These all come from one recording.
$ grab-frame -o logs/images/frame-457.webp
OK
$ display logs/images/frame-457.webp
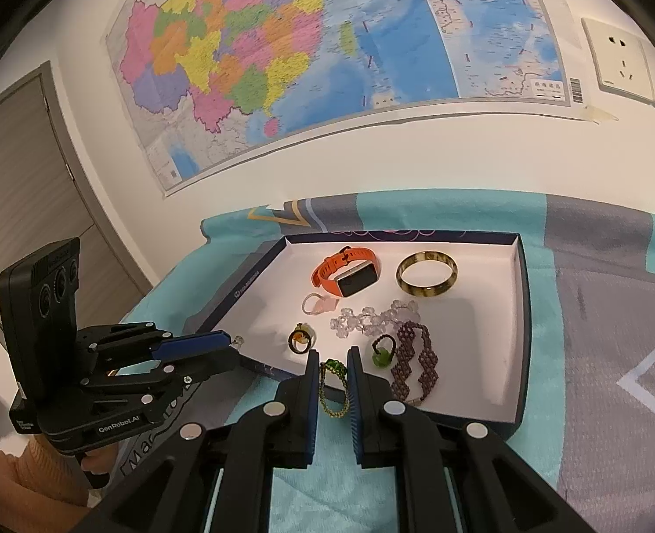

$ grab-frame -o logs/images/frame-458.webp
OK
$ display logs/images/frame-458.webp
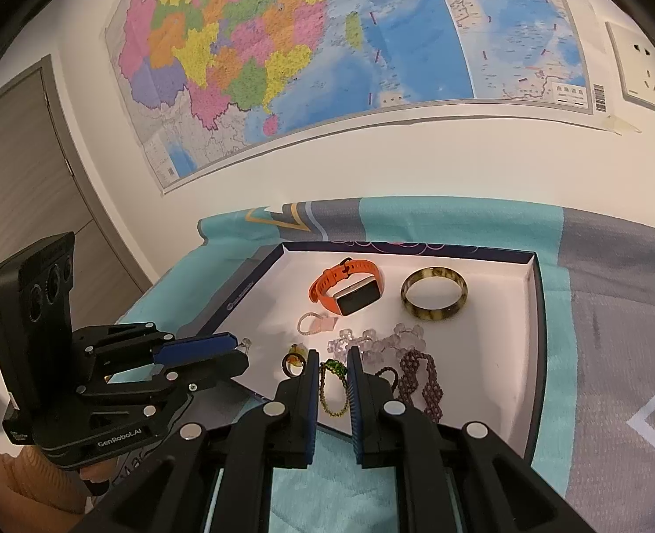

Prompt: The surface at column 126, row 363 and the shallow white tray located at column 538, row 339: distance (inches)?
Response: Somewhere around 11.3 inches.

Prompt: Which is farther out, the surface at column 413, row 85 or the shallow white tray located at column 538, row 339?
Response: Looks like the surface at column 413, row 85.

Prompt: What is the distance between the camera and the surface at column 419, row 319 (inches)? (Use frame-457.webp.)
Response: That's 8.4 inches.

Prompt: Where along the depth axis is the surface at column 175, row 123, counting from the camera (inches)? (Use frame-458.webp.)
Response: It's roughly 17.9 inches from the lens.

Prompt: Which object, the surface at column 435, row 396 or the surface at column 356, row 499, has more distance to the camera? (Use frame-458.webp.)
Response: The surface at column 435, row 396 is the farther one.

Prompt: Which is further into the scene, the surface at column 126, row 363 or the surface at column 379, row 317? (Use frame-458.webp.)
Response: The surface at column 379, row 317 lies farther out.

